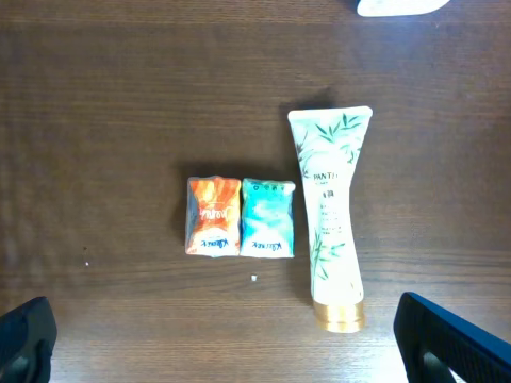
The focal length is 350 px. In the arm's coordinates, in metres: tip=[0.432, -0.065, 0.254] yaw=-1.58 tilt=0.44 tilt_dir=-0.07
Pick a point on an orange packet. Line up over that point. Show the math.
Orange packet: at (213, 203)
Going straight down, the gripper lands at: (219, 223)
Offset right in the image: about -0.006 m
Offset up in the image: about 0.018 m
Image right, in the arm's axes = (cos(yaw), sin(yaw)) = (cos(-1.58), sin(-1.58)) = (-0.009, -1.000)
Image up, in the arm's axes = (-sin(yaw), cos(yaw)) = (1.000, -0.009)
Move = offset right * image right + offset up * image up = -0.006 * (-0.009, -1.000) + 0.018 * (1.000, -0.009) = (0.018, 0.006) m
Goal = tip + move = (0.432, -0.065) + (0.018, 0.006) = (0.450, -0.059) m
Length of the move = sqrt(0.018^2 + 0.006^2) = 0.019 m
Lined up before moving (within 0.02 m)? 0.019 < 0.02, so yes
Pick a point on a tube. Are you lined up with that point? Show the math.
Tube: at (329, 129)
Going straight down, the gripper lands at: (219, 223)
Offset right in the image: about 0.102 m
Offset up in the image: about 0.090 m
Image right, in the arm's axes = (cos(yaw), sin(yaw)) = (cos(-1.58), sin(-1.58)) = (-0.009, -1.000)
Image up, in the arm's axes = (-sin(yaw), cos(yaw)) = (1.000, -0.009)
Move = offset right * image right + offset up * image up = 0.102 * (-0.009, -1.000) + 0.090 * (1.000, -0.009) = (0.089, -0.103) m
Goal = tip + move = (0.432, -0.065) + (0.089, -0.103) = (0.521, -0.168) m
Length of the move = sqrt(0.089^2 + (-0.103)^2) = 0.136 m
Lined up (within 0.02 m)? 0.136 >= 0.02, so no
